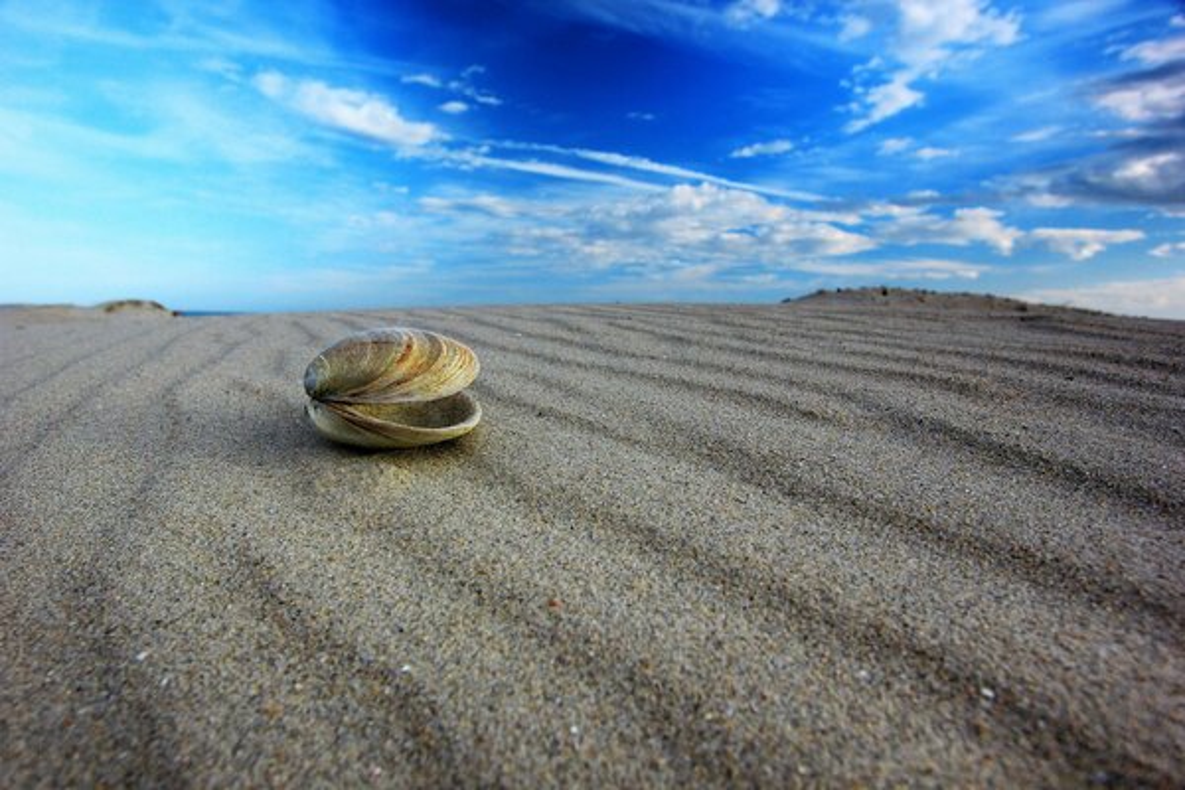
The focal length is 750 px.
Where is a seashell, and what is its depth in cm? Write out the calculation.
Position in the image: (392, 390)
Endpoints: (307, 392), (476, 376)
Size in the image = sqrt((476 - 307)**2 + (392 - 376)**2) = 170 px
Real size ~ 6.5 cm
Depth = focal length * real size / size in the image = 750 * 6.5 / 170 = 28.7 cm
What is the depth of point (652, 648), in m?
0.206
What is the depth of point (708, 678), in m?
0.198
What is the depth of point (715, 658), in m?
0.203
